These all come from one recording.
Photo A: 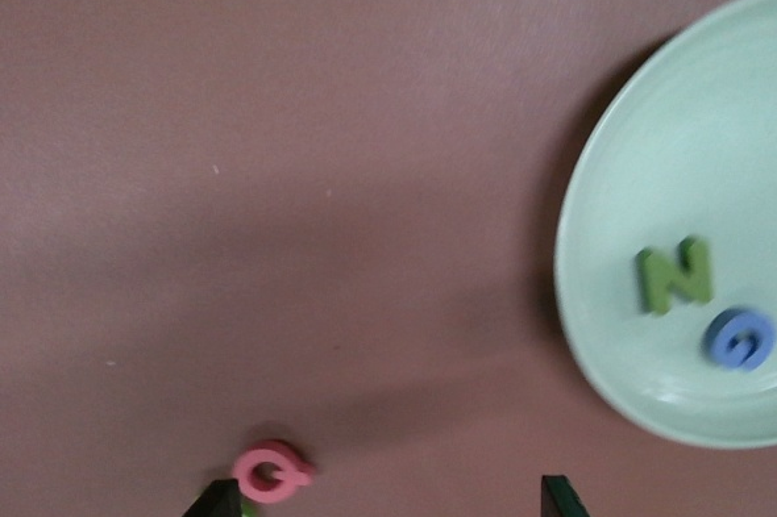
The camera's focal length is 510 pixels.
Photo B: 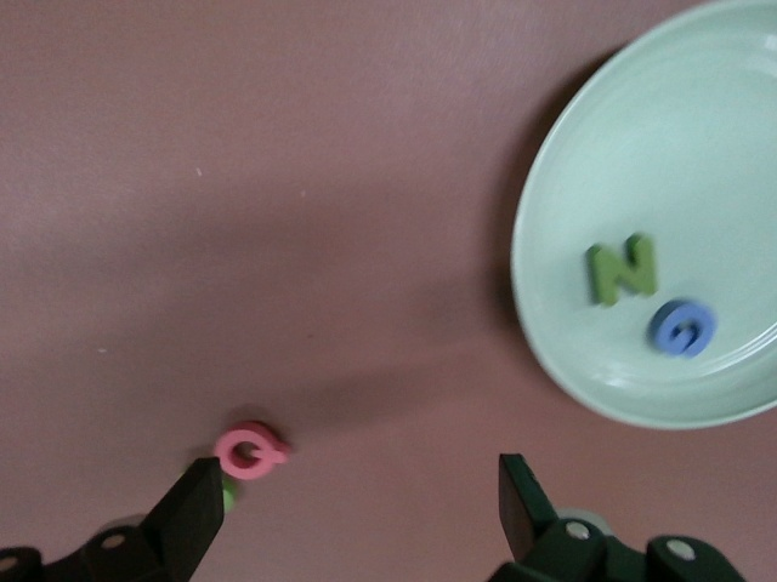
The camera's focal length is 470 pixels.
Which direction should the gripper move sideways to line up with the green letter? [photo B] Right
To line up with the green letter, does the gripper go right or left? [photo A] Right
